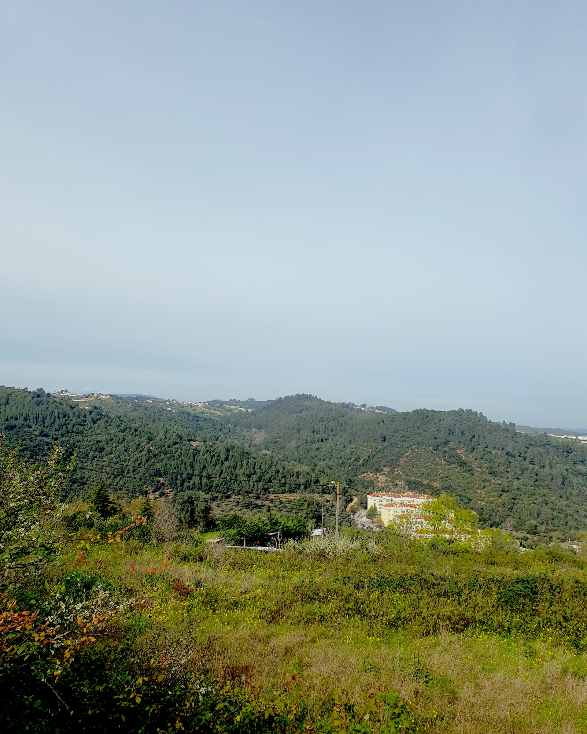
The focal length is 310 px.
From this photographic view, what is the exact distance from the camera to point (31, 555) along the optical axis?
13.8 feet

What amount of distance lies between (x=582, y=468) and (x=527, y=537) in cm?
5105

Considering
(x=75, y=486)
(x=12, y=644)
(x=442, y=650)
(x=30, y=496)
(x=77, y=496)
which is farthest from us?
(x=75, y=486)

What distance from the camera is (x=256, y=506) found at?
4609 cm

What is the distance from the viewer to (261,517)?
36.0 meters

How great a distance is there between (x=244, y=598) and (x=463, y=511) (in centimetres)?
2382

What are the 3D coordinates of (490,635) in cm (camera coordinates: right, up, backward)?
(558, -760, -873)

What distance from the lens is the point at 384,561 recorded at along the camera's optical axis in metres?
16.0

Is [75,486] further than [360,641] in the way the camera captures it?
Yes

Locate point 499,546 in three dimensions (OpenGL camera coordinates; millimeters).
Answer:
(15061, -13113, -22578)

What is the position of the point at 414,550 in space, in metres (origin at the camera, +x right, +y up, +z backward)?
(7.48, -11.40, -19.11)

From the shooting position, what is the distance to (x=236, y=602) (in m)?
9.78

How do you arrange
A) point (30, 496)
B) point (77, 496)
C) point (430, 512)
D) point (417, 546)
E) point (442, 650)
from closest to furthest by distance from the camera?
point (30, 496) → point (442, 650) → point (417, 546) → point (430, 512) → point (77, 496)

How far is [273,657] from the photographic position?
6.43m

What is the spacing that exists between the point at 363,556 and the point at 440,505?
41.3 ft

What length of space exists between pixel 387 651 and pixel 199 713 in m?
5.31

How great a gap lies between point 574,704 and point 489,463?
268 feet

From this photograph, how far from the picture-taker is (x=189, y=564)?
13586 mm

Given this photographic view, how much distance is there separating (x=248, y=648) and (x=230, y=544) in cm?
1867

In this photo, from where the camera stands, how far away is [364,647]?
7.48m

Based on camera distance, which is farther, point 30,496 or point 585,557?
point 585,557

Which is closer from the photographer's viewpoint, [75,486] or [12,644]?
[12,644]

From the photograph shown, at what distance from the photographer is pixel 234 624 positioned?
8.27 metres
